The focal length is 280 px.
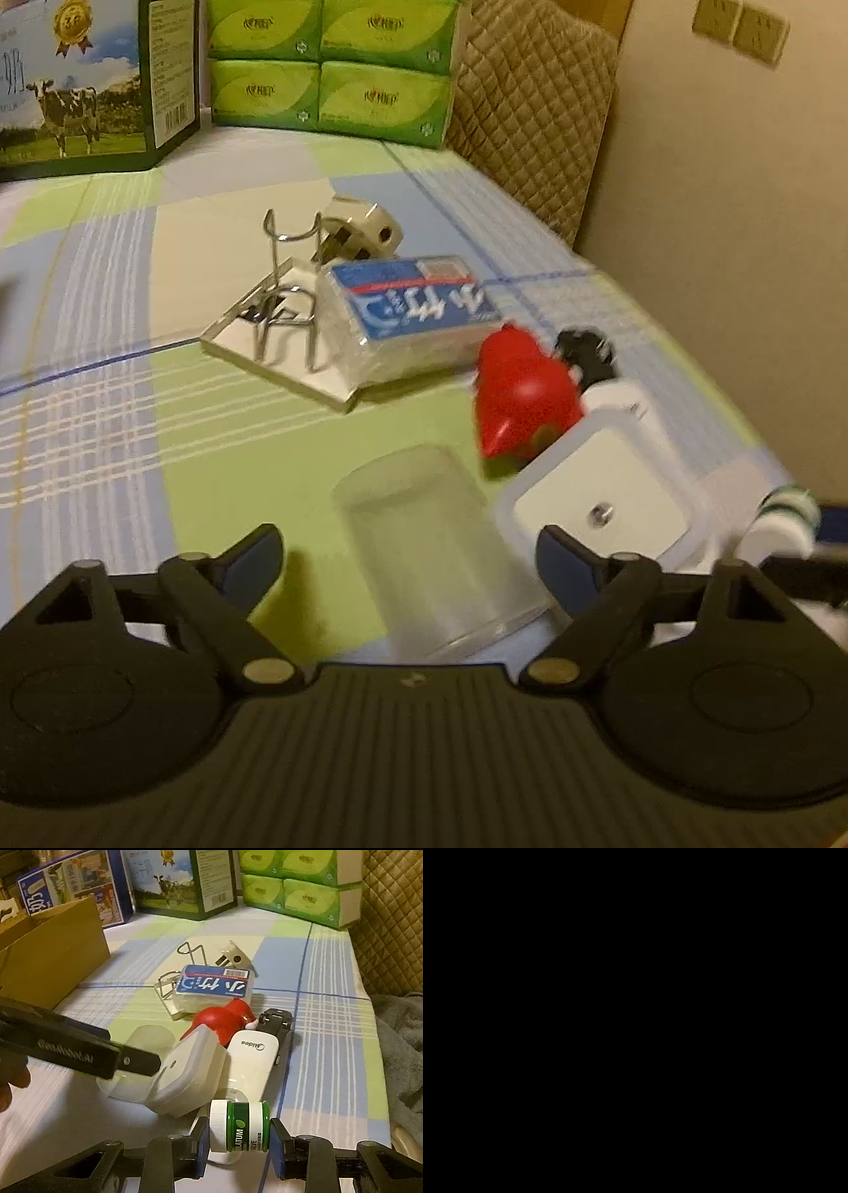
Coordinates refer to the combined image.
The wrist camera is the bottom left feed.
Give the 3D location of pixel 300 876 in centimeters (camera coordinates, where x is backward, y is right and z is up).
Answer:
(-48.1, 16.0, 28.0)

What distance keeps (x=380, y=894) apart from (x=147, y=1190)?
711mm

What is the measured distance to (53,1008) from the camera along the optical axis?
1.367ft

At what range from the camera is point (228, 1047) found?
24.2cm

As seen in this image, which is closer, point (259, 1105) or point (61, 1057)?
point (259, 1105)

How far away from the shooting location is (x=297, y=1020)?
0.990 feet

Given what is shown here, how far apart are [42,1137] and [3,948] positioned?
0.461 m

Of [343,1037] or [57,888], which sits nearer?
[343,1037]

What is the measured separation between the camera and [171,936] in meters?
0.554

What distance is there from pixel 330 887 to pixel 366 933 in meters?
0.230

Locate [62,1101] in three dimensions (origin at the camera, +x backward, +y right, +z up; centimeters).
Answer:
(-26.0, -15.4, -7.7)

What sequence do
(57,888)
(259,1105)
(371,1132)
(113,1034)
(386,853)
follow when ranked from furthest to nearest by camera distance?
1. (57,888)
2. (386,853)
3. (113,1034)
4. (371,1132)
5. (259,1105)

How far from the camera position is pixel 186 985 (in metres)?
0.316

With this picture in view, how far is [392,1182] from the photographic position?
2.09 inches

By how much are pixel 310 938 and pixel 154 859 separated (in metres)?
0.395

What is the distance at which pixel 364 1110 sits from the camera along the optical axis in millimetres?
200

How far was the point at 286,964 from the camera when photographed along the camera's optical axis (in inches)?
15.89

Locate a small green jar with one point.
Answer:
(239, 1124)
